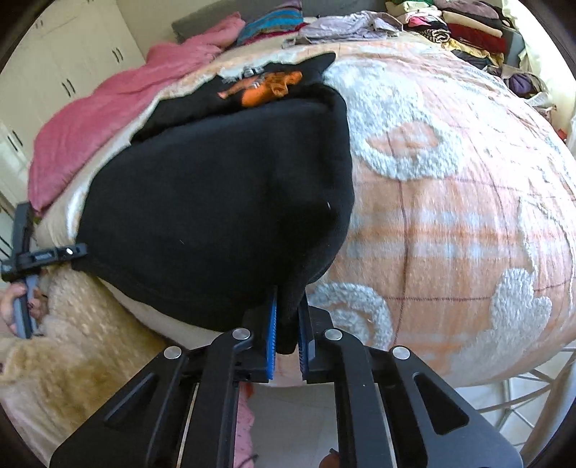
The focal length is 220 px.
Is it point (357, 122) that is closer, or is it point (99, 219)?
point (357, 122)

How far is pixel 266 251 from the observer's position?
0.441 feet

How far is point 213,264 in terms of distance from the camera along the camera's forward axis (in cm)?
14.4

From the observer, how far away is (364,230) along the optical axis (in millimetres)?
123

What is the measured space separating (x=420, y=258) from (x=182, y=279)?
0.522 feet

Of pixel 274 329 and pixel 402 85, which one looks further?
pixel 402 85

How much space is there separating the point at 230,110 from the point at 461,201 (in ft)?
0.852

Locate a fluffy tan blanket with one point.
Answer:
(72, 341)

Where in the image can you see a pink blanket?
(107, 119)

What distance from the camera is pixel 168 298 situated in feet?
0.497

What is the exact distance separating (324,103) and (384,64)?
0.784 ft

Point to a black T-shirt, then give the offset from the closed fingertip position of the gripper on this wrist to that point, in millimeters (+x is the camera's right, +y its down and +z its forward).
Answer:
(215,201), offset (-54, -62, 31)

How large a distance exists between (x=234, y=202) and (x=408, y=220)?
116mm

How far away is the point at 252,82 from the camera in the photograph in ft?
0.897

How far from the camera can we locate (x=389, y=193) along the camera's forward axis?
12.6 cm

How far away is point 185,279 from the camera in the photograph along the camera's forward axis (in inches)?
5.84

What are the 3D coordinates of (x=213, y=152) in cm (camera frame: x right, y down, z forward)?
(-6.6, -7.6, 18.5)

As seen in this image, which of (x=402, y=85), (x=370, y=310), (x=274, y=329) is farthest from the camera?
(x=402, y=85)

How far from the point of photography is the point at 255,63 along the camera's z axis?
18.40 inches

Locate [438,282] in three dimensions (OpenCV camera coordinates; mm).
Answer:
(85, 26, 100)
